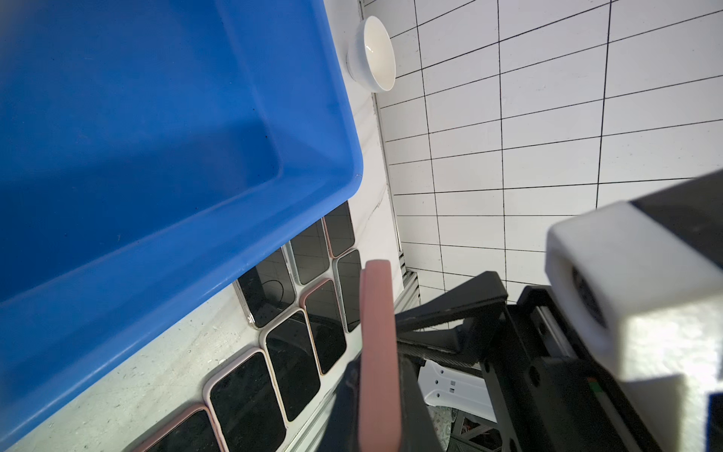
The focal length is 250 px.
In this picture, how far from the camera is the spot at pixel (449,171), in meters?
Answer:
0.619 meters
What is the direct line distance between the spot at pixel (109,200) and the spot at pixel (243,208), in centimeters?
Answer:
10.7 centimeters
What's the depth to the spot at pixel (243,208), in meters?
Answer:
0.285 meters
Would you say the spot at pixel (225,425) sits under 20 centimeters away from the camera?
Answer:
No
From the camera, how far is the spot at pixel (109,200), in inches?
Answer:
8.8 inches
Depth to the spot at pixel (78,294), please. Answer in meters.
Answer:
0.188 meters
